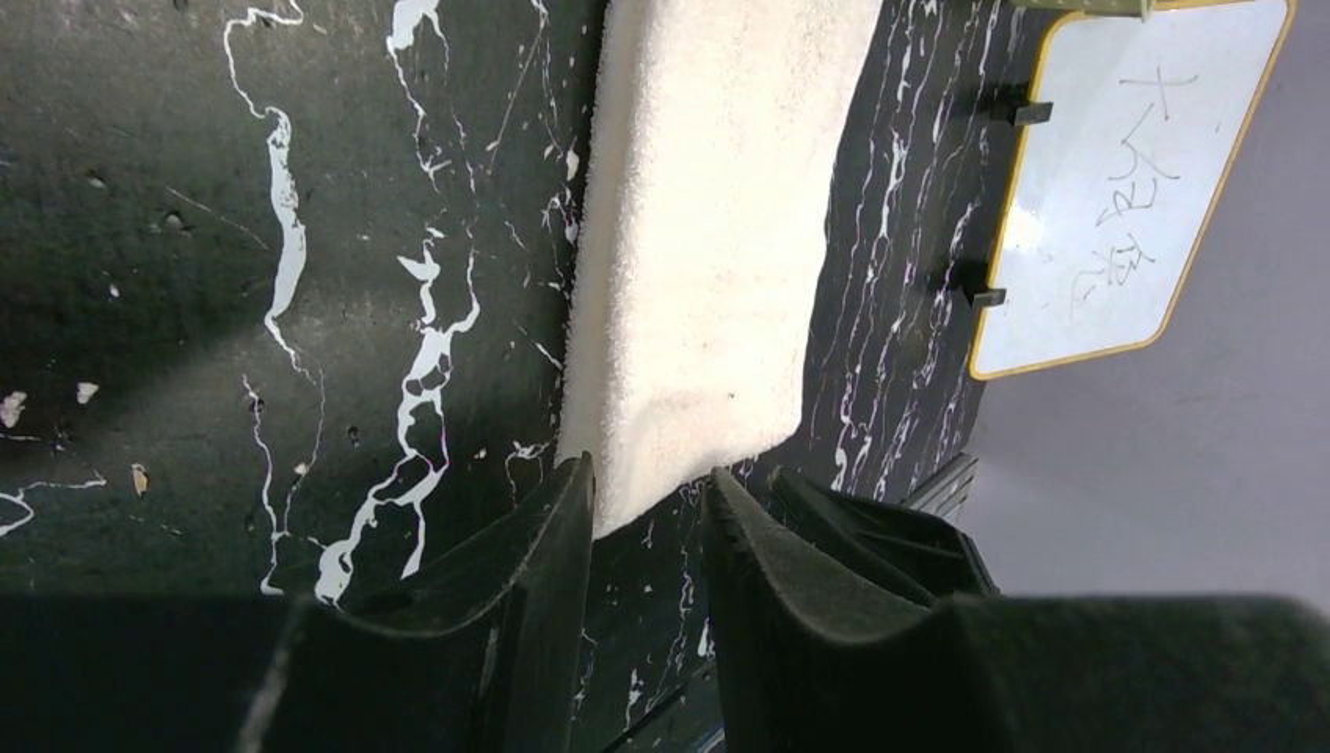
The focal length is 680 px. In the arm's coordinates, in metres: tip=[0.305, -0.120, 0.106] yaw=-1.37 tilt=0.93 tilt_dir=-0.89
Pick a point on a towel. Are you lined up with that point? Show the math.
Towel: pixel (726, 71)
Spot straight below the gripper: (416, 353)
Offset right in the picture ≈ 0.124 m
Offset up in the picture ≈ 0.071 m
Picture right, in the arm's axes = (cos(yaw), sin(yaw)) = (cos(-1.37), sin(-1.37)) = (0.199, -0.980)
Picture up, in the arm's axes = (-sin(yaw), cos(yaw)) = (0.980, 0.199)
Move = offset right × picture right + offset up × picture up = 0.124 × (0.199, -0.980) + 0.071 × (0.980, 0.199) = (0.094, -0.107) m
Target = tip + move = (0.305, -0.120) + (0.094, -0.107) = (0.399, -0.227) m
Distance to move = √(0.094² + (-0.107)²) = 0.142 m
Lined up (within 0.02 m)? 0.142 ≥ 0.02, so no
